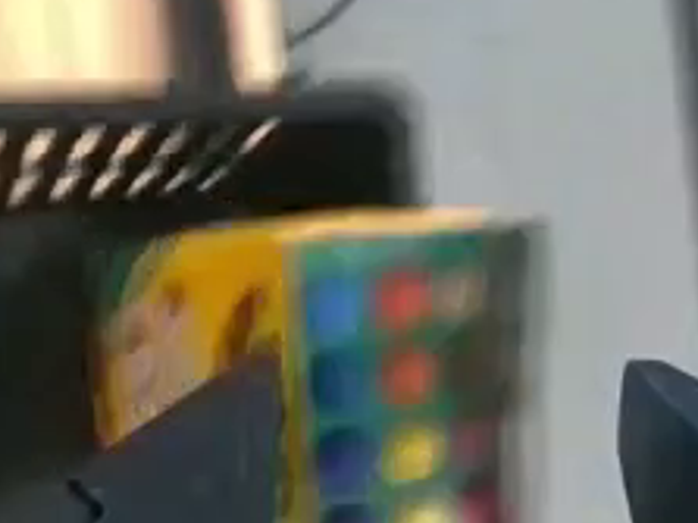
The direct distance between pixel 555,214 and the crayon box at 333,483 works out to 135.5cm.
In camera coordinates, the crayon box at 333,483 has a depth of 10.4cm.
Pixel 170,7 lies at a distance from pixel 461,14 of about 107.5cm.
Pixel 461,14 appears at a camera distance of 137.7cm.
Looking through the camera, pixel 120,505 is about 7.2cm away.
